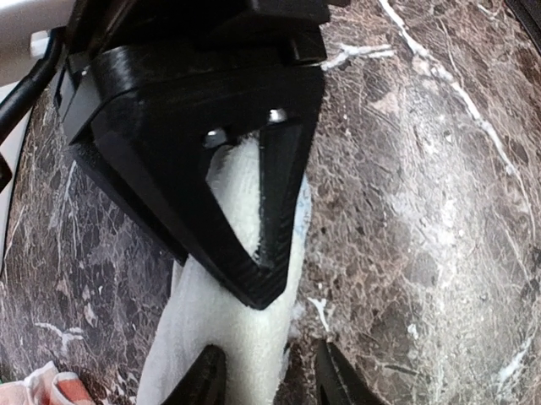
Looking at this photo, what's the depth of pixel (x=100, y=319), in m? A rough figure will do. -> 0.16 m
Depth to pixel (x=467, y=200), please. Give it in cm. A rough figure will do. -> 12 cm
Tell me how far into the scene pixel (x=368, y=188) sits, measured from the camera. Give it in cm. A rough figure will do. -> 13 cm
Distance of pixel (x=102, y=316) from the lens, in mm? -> 160 mm
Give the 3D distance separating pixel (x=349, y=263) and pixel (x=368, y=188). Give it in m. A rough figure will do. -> 0.04 m
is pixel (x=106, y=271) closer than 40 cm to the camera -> yes
